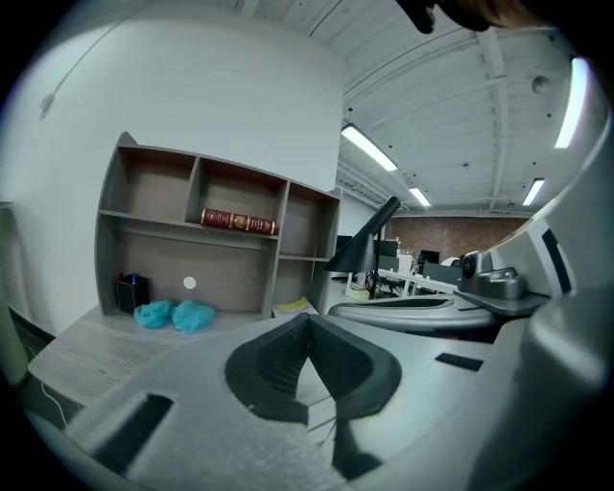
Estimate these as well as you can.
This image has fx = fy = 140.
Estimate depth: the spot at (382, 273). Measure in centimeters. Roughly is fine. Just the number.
219
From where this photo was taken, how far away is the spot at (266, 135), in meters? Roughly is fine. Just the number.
0.56
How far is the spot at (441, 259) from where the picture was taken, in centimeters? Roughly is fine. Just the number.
333
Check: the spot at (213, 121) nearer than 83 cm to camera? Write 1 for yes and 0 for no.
1
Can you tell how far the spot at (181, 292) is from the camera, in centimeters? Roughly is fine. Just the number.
44
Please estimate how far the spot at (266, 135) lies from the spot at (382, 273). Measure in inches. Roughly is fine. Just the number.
93
